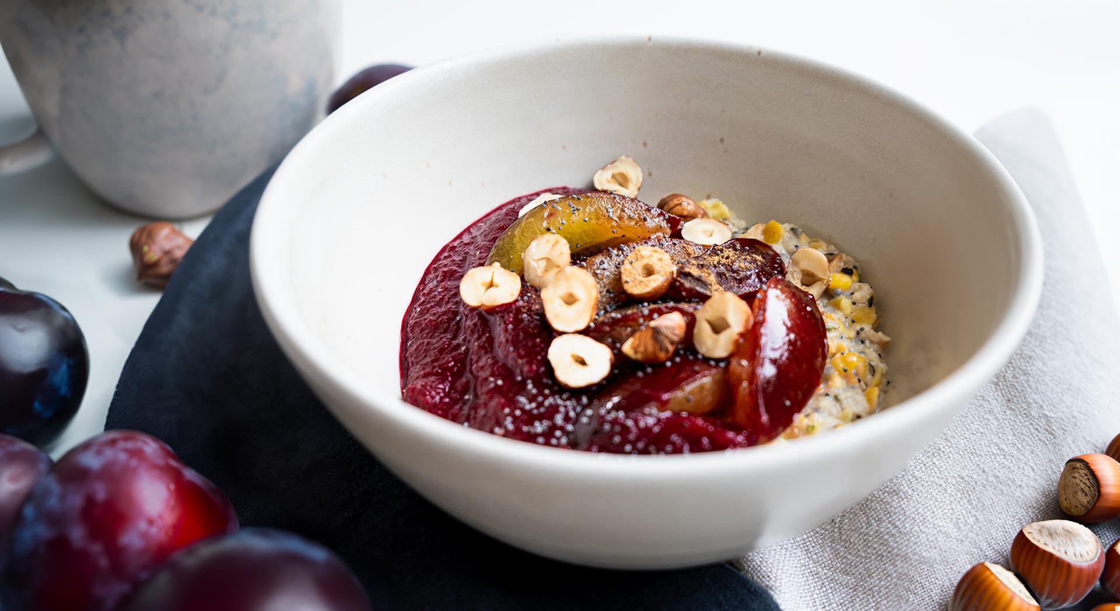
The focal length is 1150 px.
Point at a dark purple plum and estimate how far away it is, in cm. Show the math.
Pixel: (363, 83)
Opposite edges: (327, 103), (411, 66)
Span in pixels = sqrt((411 - 327)^2 + (103 - 66)^2) = 92 px
Actual span ≈ 2.6 cm
Depth = focal length * actual span / span in pixels = 1150 * 2.6 / 92 = 32.5 cm
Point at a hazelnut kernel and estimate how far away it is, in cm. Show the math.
Pixel: (579, 360)
Opposite edges: (548, 353), (609, 368)
Span in pixels = sqrt((609 - 548)^2 + (368 - 353)^2) = 63 px
Actual span ≈ 1.2 cm
Depth = focal length * actual span / span in pixels = 1150 * 1.2 / 63 = 21.9 cm
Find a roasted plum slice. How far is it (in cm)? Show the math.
Pixel: (580, 224)
Opposite edges: (495, 242), (663, 211)
Span in pixels = sqrt((663 - 495)^2 + (242 - 211)^2) = 171 px
Actual span ≈ 3.6 cm
Depth = focal length * actual span / span in pixels = 1150 * 3.6 / 171 = 24.2 cm
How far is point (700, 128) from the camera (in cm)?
27.9
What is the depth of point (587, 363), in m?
0.211
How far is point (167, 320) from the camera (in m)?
0.269
